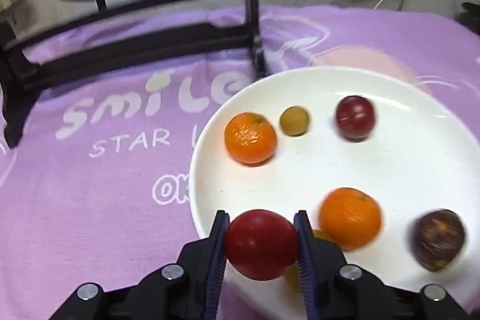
How far does the white plate located at (420,162) sit from the small orange fruit located at (250,137)? Report lengths in metres. Return JSON. -> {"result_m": 0.158}
Can you estimate how wide the small orange fruit located at (250,137) actually is? Report lengths in metres. Return JSON. -> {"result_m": 0.041}
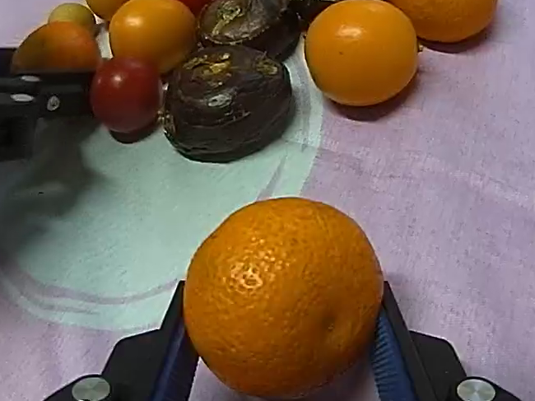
Can you estimate how wide the orange located at (284,287) actually is? Report lengths in metres. Return JSON. -> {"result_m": 0.042}
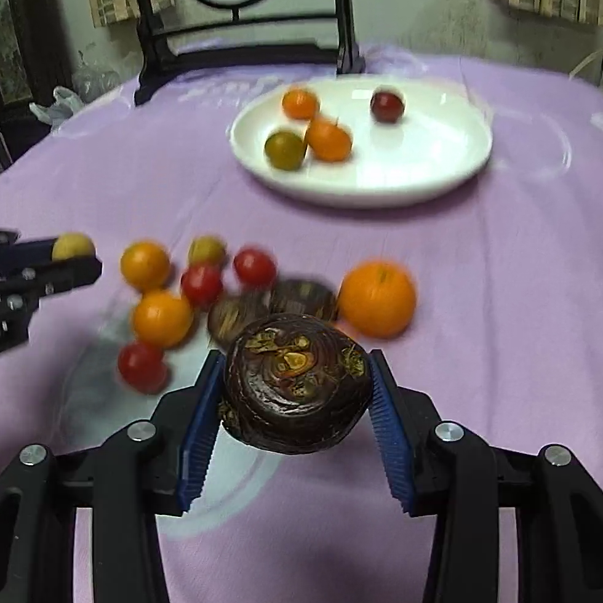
Can you estimate how wide the dark brown wrinkled round fruit located at (296,384) actually is? Report lengths in metres. Return JSON. -> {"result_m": 0.042}
